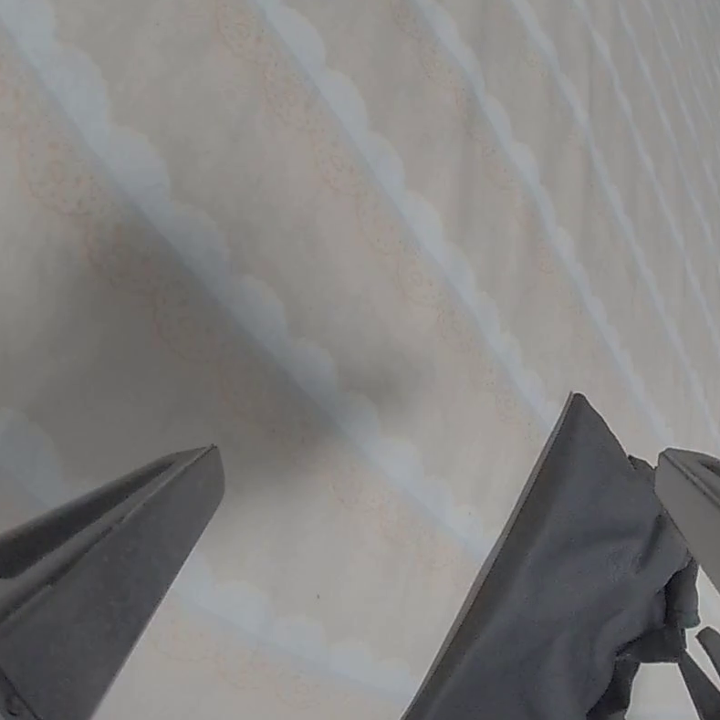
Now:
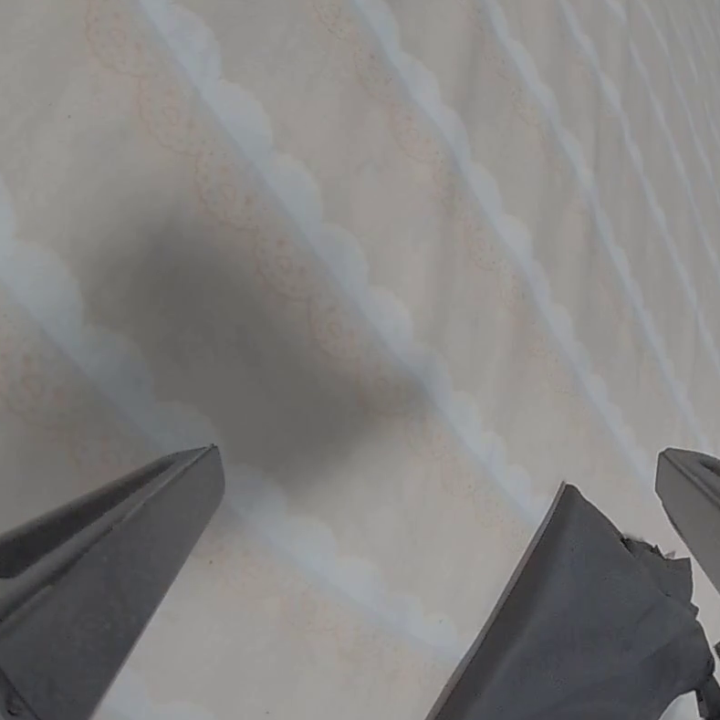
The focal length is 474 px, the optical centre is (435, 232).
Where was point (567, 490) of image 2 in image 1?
[575, 398]
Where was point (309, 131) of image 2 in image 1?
[355, 54]
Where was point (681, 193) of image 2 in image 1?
[666, 144]
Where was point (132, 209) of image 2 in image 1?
[212, 105]
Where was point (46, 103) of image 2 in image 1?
[137, 12]
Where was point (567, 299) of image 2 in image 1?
[569, 223]
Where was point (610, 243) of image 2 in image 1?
[605, 179]
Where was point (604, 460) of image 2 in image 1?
[606, 377]
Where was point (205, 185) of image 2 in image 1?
[272, 90]
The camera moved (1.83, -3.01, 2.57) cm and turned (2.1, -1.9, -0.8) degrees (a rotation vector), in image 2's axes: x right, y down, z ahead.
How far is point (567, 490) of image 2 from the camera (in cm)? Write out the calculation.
In image 1: (575, 398)
Lens distortion: too large to triangulate
Depth by eye ≈ 22.9 cm
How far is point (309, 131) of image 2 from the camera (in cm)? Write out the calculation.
In image 1: (355, 54)
Lens distortion: too large to triangulate
Depth by eye ≈ 15.8 cm
